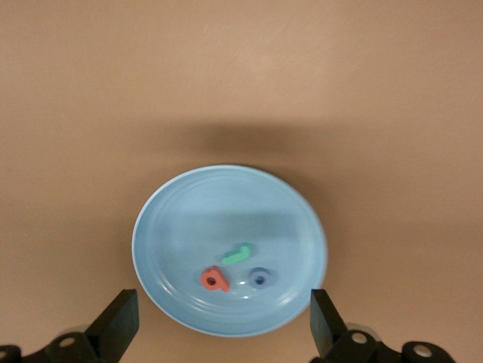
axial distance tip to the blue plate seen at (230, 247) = 0.151m.
